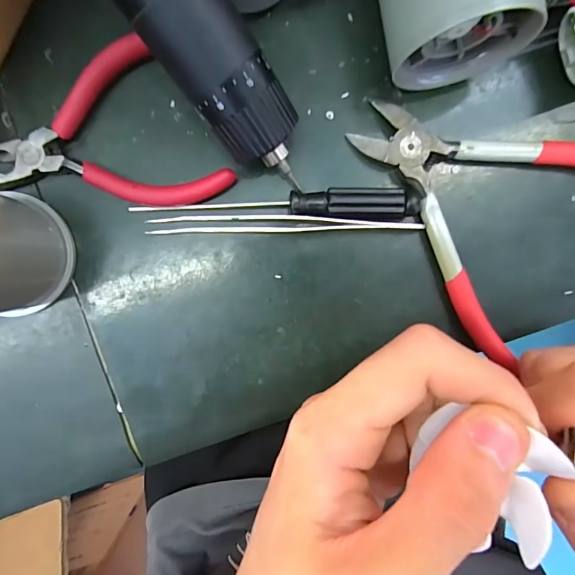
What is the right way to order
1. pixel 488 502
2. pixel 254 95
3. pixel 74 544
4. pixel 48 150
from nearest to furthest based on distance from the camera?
1. pixel 488 502
2. pixel 254 95
3. pixel 48 150
4. pixel 74 544

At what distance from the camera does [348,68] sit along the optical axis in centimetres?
19.1

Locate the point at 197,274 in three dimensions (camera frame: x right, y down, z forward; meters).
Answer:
(-0.044, -0.007, 0.195)

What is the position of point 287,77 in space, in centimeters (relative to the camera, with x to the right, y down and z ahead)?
(0.0, -10.0, 19.0)

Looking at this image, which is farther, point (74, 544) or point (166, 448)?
point (74, 544)

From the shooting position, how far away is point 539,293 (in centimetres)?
20.0

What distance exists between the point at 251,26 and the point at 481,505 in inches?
8.15

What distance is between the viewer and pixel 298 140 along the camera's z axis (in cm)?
19.4

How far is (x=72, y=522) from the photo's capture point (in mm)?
753

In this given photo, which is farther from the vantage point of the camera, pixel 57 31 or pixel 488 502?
pixel 57 31

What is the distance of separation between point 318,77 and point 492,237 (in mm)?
116

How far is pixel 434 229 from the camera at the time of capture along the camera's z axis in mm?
191

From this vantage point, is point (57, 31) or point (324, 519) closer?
point (324, 519)

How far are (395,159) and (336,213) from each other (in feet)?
0.122

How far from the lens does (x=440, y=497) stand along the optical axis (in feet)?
0.307

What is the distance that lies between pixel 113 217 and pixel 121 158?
2.8 cm

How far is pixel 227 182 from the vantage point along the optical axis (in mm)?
184

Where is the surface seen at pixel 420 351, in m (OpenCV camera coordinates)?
(0.036, 0.017, 0.107)

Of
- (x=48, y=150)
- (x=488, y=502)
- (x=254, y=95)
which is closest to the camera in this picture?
(x=488, y=502)

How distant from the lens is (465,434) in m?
0.103

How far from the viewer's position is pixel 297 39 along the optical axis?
0.625ft

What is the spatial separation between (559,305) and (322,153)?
140 millimetres

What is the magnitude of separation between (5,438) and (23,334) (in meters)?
0.055
